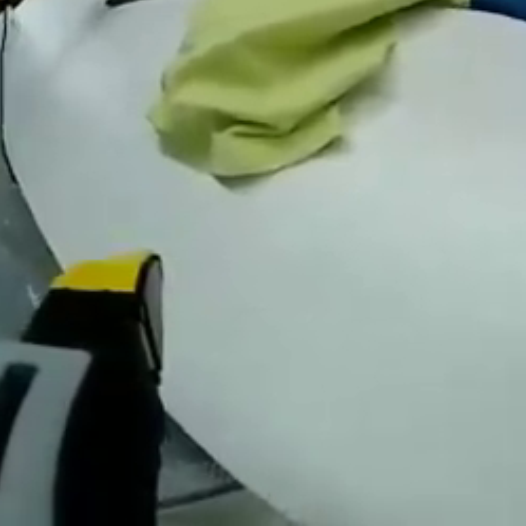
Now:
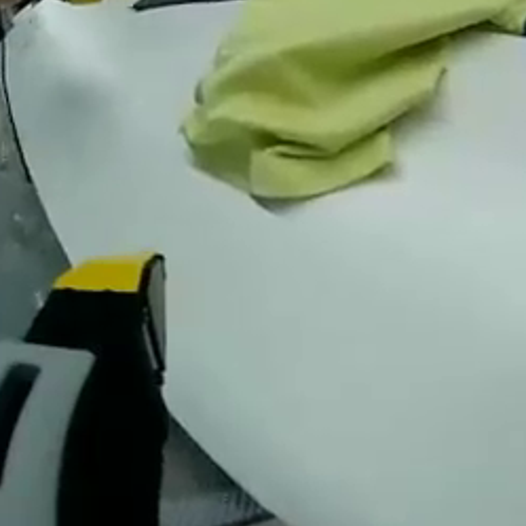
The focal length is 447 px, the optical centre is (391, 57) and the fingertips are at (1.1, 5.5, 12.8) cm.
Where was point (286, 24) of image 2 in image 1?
[245, 10]
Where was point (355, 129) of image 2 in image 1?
[307, 106]
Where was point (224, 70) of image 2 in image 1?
[187, 58]
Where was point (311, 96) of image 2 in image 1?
[266, 76]
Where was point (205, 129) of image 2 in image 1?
[169, 115]
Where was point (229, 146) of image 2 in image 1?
[191, 130]
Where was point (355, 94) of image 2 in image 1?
[308, 72]
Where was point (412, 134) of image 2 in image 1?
[361, 108]
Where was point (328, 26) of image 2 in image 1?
[285, 10]
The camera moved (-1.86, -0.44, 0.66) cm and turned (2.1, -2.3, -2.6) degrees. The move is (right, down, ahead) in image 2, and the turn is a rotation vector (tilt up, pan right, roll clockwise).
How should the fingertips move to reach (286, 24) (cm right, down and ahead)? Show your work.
Match in image 1: (245, 10)
Lens distortion: too large to triangulate
Depth by eye ≈ 30.1 cm
Right of the camera ≈ -7.3 cm
Down from the camera ≈ -2.3 cm
Offset = (right, down, depth) - fingertips = (-7.3, -2.3, 30.1) - (1.1, 5.5, 12.8) = (-8.4, -7.8, 17.3) cm
Between the fingers? no
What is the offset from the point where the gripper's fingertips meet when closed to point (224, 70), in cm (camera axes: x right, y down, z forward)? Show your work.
Match in image 1: (187, 58)
Lens distortion: too large to triangulate
Depth by eye ≈ 26.4 cm
Right of the camera ≈ -10.4 cm
Down from the camera ≈ 0.8 cm
Offset = (right, down, depth) - fingertips = (-10.4, 0.8, 26.4) - (1.1, 5.5, 12.8) = (-11.5, -4.7, 13.6) cm
Between the fingers? no
